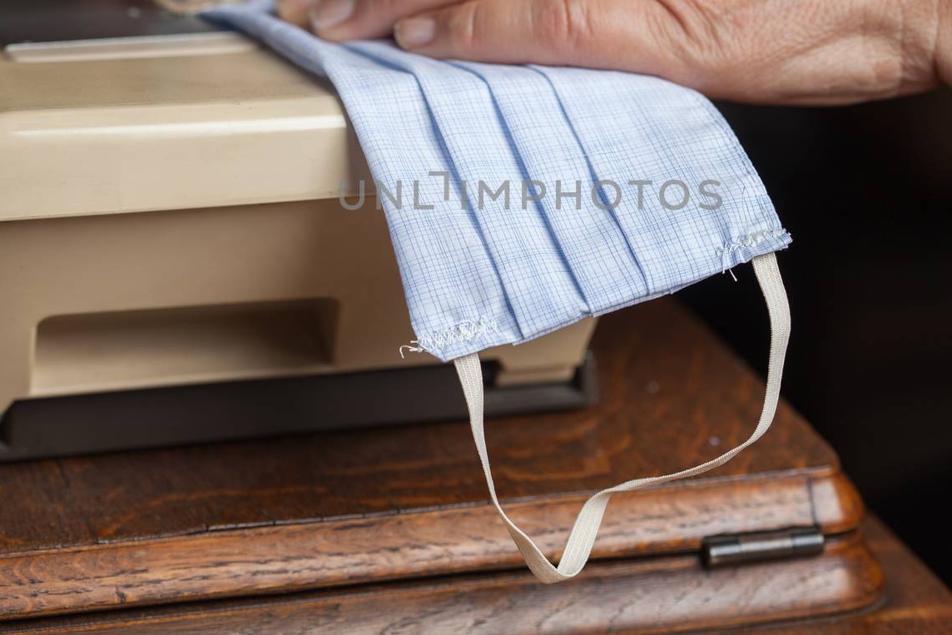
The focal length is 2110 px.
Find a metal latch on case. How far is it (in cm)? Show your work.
Position in the image: (761, 546)
Edge pixels: (700, 553), (822, 539)
Size in the image = √((822 - 700)² + (553 - 539)²) = 123 px
True size ≈ 3.1 cm
Distance from the camera = focal length · true size / size in the image = 2110 · 3.1 / 123 = 53.2 cm
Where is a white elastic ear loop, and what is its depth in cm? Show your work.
Position in the image: (600, 498)
Edge pixels: (507, 522), (789, 328)
Size in the image = √((789 - 507)² + (522 - 328)²) = 342 px
True size ≈ 7.5 cm
Distance from the camera = focal length · true size / size in the image = 2110 · 7.5 / 342 = 46.3 cm
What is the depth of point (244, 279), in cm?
50.8
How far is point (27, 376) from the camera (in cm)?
51.0
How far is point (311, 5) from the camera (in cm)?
55.7
